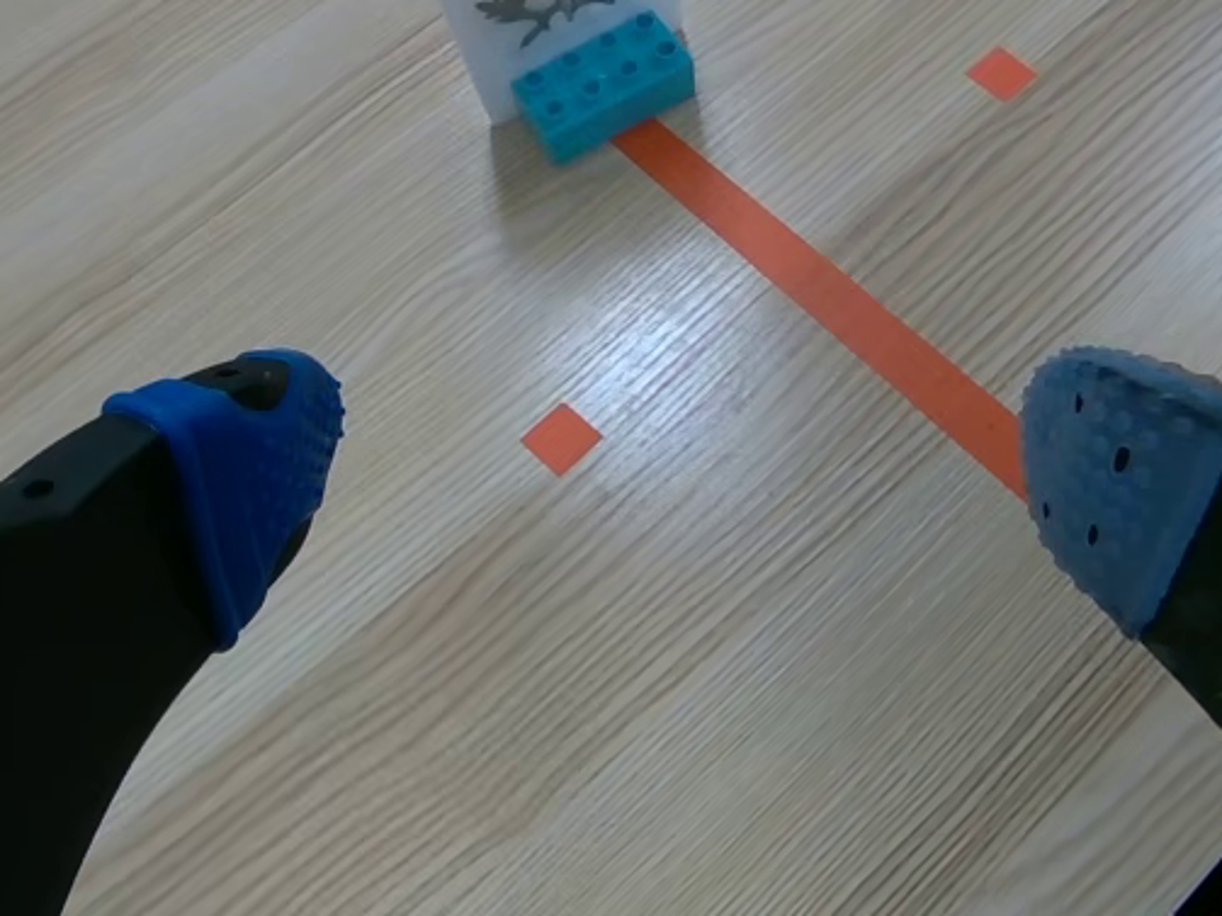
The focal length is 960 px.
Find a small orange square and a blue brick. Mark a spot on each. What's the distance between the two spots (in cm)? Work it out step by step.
Small orange square: pixel (562, 436), depth ≈ 32.3 cm
Blue brick: pixel (611, 83), depth ≈ 35.9 cm
Gap across the image ≈ 13.0 cm
Depth gap = 35.9 - 32.3 = 3.6 cm
Straight-line distance = sqrt(gap across the image^2 + depth gap^2) = sqrt(13.0^2 + 3.6^2) = 13.5 cm
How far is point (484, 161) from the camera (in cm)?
37.7
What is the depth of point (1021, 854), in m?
0.253
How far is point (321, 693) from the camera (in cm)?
29.9
